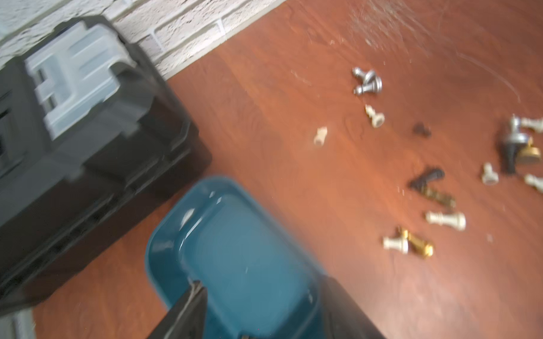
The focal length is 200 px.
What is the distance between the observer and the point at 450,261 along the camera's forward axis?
0.903ft

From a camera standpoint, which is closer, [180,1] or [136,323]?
[136,323]

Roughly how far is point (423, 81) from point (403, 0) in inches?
7.01

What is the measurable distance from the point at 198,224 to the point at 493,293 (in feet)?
1.358

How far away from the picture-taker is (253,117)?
15.02 inches

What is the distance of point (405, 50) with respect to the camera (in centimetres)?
37.0

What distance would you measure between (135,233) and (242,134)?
0.253m

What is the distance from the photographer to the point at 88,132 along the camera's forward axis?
0.647ft

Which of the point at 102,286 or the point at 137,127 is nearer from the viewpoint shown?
the point at 137,127

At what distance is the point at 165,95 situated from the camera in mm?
246

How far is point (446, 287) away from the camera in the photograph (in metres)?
0.268

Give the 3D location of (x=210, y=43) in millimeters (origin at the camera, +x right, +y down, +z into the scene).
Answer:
(-141, -272, 455)

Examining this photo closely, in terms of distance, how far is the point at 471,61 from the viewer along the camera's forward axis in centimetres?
34.4

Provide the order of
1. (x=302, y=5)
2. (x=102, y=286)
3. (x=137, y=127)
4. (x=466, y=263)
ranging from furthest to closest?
(x=302, y=5), (x=102, y=286), (x=466, y=263), (x=137, y=127)

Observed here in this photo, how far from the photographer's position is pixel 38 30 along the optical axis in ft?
0.997

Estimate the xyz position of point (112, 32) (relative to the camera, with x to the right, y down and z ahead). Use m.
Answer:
(-0.200, -0.161, 0.246)

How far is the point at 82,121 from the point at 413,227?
0.427 m

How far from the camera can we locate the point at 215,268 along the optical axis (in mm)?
308

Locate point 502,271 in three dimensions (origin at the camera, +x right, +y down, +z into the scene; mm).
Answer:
(297, 122, 265)

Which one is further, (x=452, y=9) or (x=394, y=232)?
(x=452, y=9)

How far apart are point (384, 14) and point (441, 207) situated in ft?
1.161

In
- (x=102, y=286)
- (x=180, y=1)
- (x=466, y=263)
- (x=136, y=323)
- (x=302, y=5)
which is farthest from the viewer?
(x=302, y=5)

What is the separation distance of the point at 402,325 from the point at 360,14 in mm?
507
